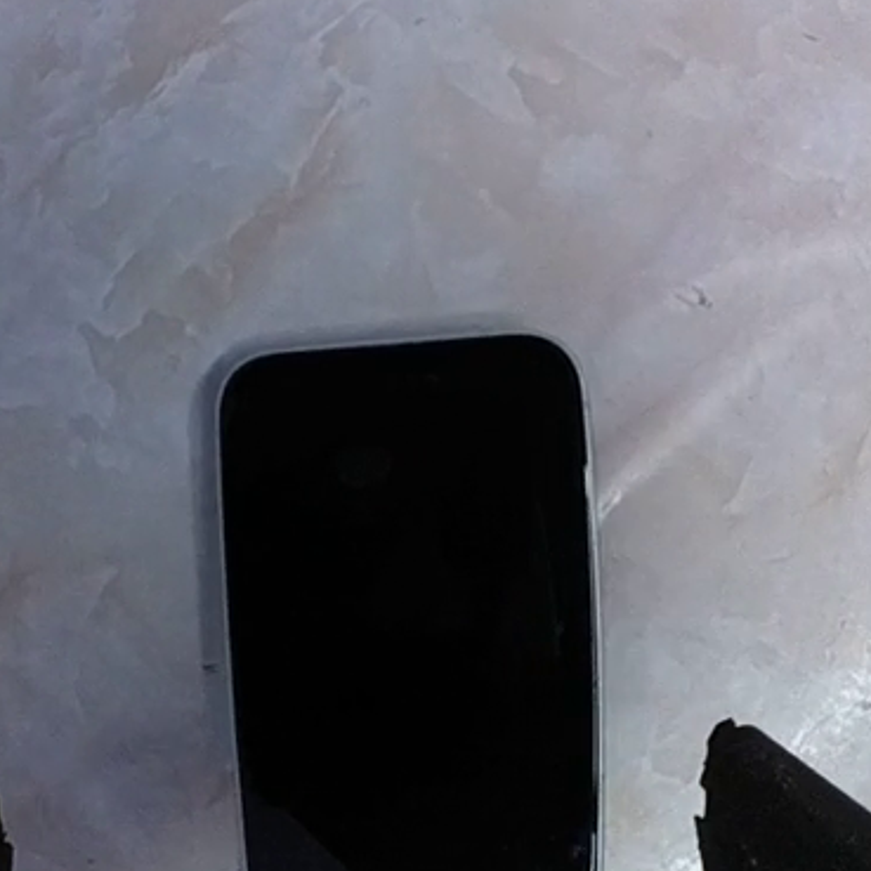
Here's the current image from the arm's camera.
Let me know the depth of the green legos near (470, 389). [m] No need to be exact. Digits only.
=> no green legos in this image
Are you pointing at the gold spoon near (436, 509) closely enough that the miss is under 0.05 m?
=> can't see any gold spoon
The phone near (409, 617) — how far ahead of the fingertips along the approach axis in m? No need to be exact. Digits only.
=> 0.05
